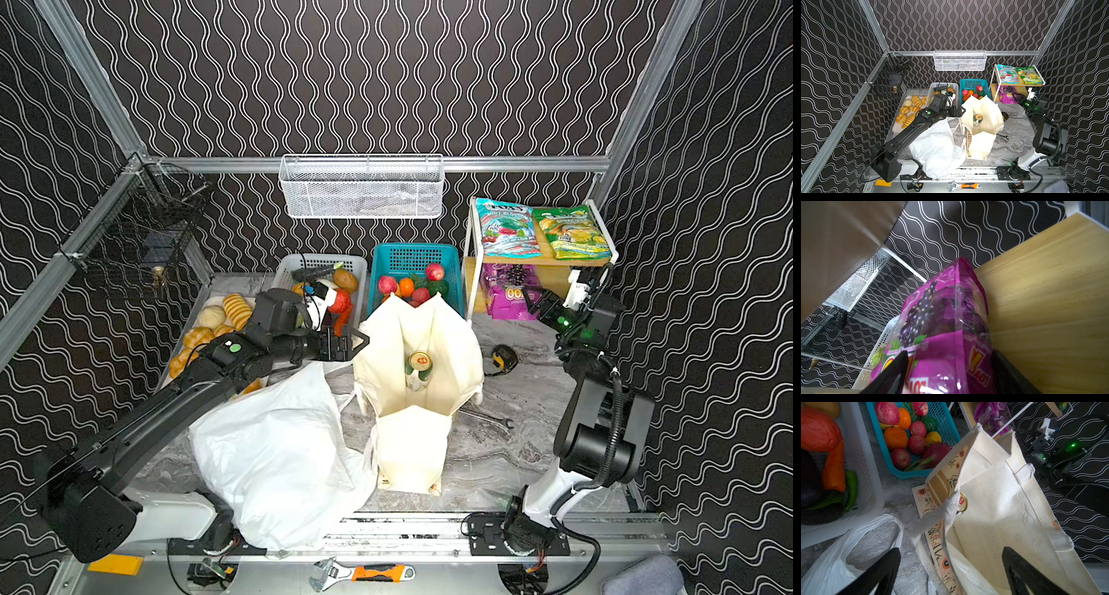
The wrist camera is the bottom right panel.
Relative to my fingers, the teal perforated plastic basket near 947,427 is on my left.
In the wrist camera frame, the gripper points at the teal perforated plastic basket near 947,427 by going up.
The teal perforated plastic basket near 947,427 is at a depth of 0.41 m.
